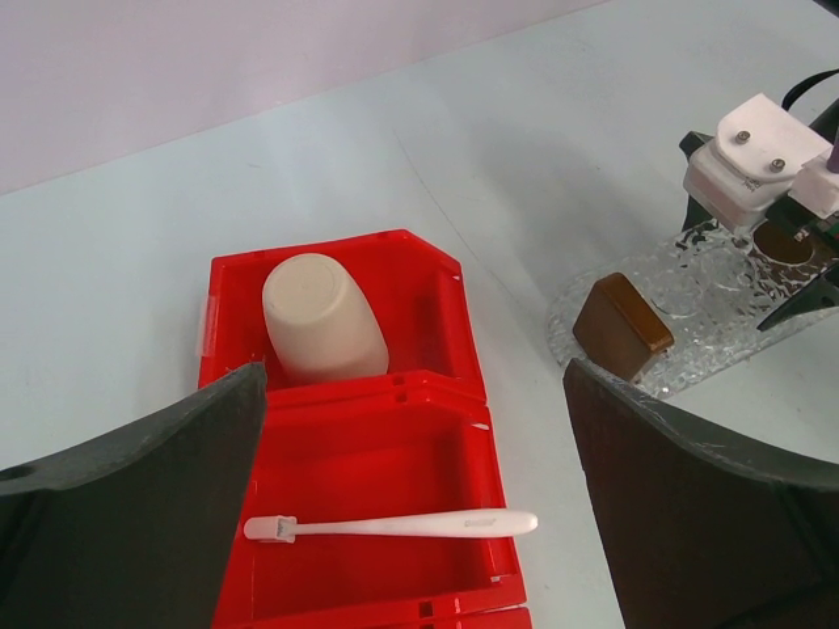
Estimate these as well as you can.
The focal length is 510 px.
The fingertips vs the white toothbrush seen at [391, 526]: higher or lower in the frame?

higher

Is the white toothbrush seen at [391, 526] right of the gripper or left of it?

left

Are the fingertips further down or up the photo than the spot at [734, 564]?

up

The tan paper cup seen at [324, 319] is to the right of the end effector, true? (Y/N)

N

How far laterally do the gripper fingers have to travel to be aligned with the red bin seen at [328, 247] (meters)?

left 0.069

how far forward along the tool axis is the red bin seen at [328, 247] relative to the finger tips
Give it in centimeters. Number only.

20.3

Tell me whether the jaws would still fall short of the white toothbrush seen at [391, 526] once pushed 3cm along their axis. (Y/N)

N

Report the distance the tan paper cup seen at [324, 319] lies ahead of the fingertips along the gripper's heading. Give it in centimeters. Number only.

12.7

